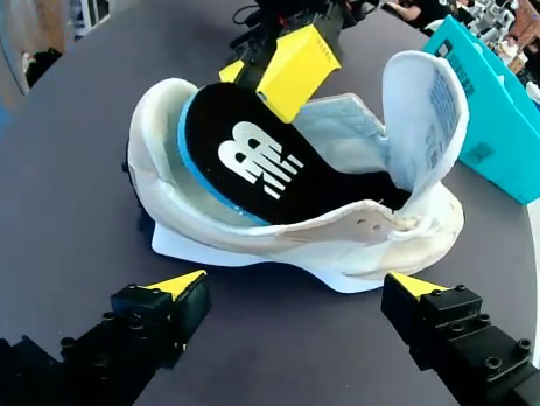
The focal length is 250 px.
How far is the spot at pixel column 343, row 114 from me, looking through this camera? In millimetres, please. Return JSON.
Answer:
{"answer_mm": 135}
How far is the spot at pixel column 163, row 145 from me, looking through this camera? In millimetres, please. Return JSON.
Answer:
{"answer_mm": 99}
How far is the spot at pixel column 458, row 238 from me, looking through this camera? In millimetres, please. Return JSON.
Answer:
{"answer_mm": 247}
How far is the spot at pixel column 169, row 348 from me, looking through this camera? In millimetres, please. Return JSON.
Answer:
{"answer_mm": 70}
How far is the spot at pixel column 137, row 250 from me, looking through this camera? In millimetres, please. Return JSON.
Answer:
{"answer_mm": 176}
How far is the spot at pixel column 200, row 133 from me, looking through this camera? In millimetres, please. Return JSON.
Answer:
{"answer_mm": 96}
